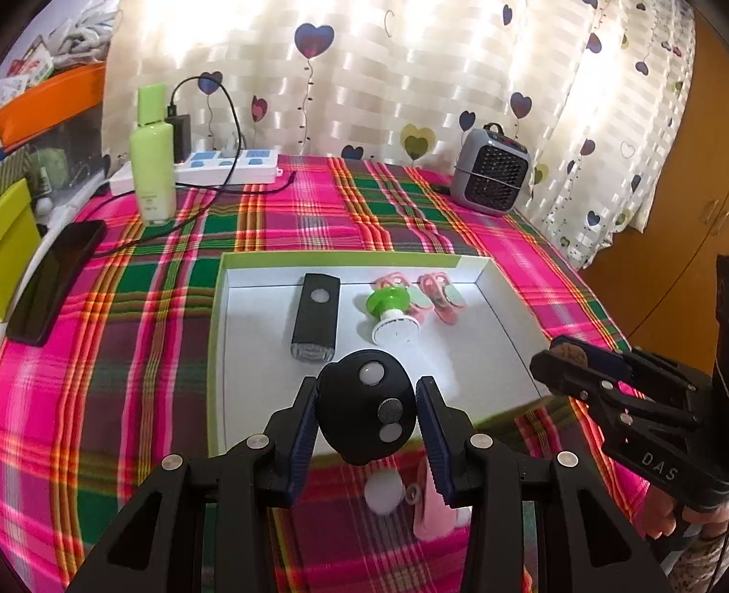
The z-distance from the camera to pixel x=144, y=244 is 23.3 centimeters.
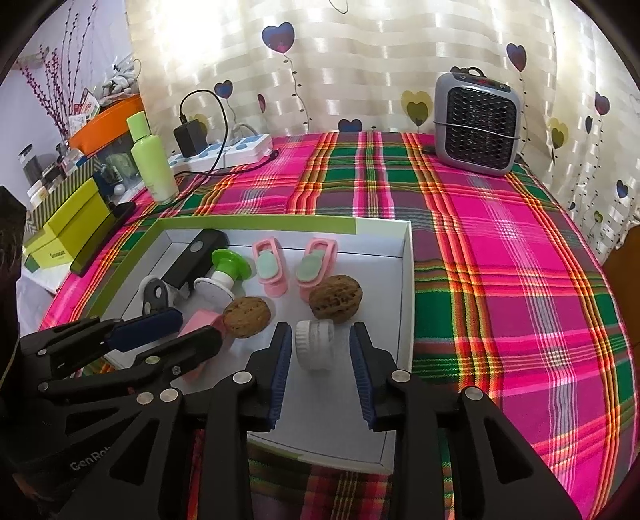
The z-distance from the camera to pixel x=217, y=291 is 15.1 centimeters.
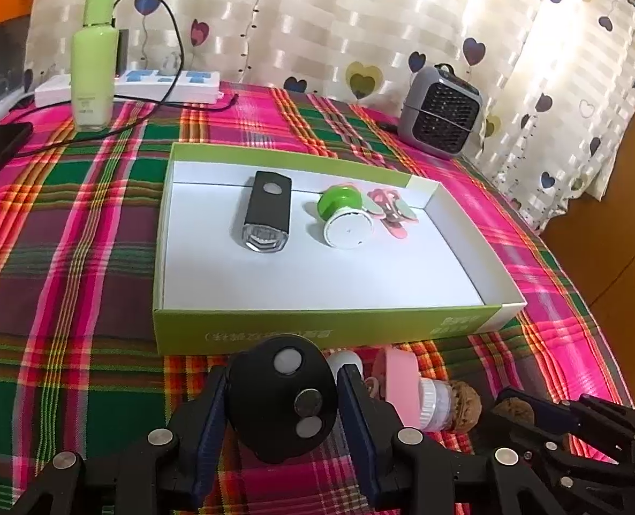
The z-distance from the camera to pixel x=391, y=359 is 15.2 centimeters.
